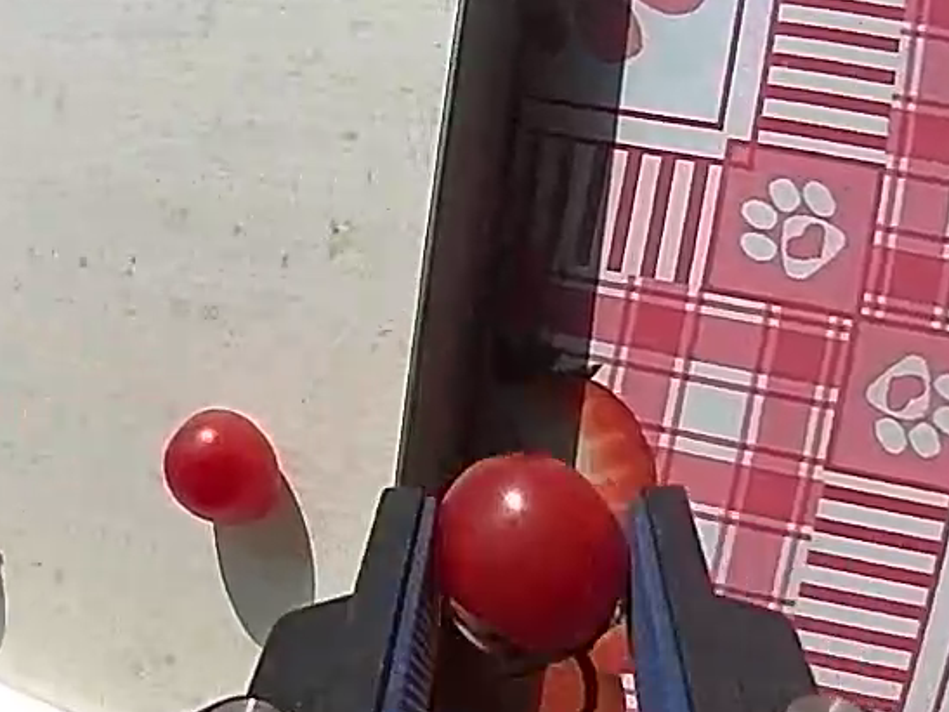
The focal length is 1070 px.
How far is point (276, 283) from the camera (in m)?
0.218
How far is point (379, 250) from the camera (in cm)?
21.3
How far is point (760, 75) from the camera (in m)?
0.199
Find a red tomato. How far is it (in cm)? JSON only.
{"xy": [219, 461], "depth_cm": 19.9}
